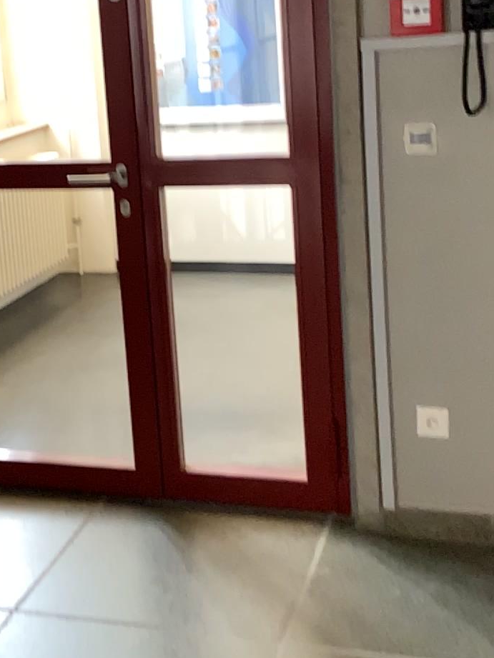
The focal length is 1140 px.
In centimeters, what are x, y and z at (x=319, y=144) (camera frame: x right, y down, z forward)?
(20, -51, 315)

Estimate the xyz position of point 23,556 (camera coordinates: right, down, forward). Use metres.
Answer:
(-0.65, 0.66, 3.36)

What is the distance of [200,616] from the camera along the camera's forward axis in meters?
3.03

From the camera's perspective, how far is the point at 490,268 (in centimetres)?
316

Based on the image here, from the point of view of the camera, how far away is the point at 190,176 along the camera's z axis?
11.2ft

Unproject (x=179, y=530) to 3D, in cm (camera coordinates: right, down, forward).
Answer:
(-20, 60, 349)

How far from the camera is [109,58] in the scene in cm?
328

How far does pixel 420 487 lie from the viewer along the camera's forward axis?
3420 mm

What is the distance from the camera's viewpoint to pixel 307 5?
9.90ft

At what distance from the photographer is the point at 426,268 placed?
127 inches

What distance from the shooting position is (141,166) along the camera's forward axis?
334 cm

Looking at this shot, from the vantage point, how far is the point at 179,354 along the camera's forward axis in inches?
193

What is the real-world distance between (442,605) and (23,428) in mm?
1807
